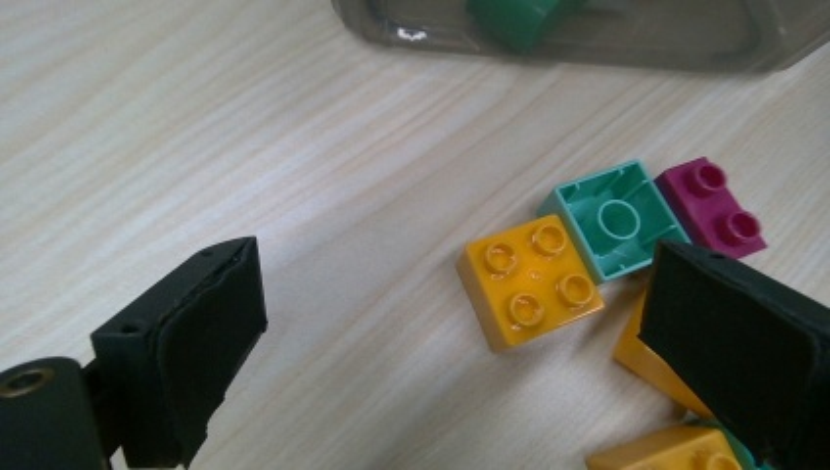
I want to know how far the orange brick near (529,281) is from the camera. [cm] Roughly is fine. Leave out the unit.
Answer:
12
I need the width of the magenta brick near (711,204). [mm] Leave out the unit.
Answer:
17
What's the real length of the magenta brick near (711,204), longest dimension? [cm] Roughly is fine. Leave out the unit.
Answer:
3
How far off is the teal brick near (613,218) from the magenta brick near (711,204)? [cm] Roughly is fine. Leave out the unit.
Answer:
3
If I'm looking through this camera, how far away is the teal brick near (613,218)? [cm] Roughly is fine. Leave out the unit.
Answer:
13
